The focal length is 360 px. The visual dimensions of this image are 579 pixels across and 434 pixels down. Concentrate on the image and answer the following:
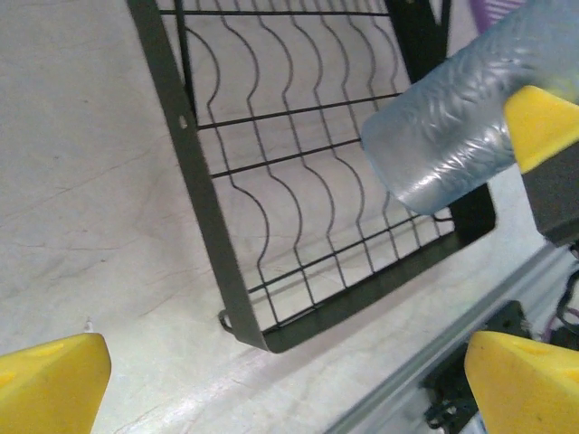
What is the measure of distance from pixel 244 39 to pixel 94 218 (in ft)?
0.664

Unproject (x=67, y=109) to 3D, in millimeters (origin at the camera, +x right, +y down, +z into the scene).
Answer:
(-148, -74, 240)

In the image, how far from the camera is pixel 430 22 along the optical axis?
35.5 cm

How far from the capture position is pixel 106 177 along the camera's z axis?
24.7cm

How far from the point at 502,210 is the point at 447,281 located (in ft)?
0.534

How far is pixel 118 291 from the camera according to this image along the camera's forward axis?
0.792 ft

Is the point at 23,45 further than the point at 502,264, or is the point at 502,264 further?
the point at 502,264

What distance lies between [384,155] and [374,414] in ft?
0.818

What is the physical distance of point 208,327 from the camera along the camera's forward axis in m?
0.268

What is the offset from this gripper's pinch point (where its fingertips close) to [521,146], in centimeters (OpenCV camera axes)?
(11.4, -7.0, 7.7)

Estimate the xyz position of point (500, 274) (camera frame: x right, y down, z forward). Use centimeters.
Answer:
(28.8, 7.5, 47.0)

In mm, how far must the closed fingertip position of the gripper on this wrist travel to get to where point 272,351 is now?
142

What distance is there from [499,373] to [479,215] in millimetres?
333

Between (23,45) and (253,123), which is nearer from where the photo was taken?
(23,45)

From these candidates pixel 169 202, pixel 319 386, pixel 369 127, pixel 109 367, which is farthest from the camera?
pixel 319 386

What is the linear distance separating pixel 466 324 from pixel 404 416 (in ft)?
0.443

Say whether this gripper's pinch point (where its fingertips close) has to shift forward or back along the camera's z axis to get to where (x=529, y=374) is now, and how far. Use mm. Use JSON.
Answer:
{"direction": "back", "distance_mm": 22}

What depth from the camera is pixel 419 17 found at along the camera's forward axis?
36.2 centimetres

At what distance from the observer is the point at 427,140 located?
0.211 meters

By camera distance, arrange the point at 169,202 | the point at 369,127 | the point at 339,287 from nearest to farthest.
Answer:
1. the point at 369,127
2. the point at 169,202
3. the point at 339,287

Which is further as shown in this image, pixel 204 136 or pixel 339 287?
pixel 339 287

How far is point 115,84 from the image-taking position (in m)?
0.258

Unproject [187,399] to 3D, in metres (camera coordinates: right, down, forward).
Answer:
(-0.069, 0.130, 0.254)

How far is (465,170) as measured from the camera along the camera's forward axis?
207mm

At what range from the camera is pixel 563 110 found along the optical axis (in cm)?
15.8

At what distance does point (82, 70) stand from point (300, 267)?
226 millimetres

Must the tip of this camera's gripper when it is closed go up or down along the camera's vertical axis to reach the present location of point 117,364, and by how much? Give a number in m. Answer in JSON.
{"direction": "down", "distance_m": 0.063}
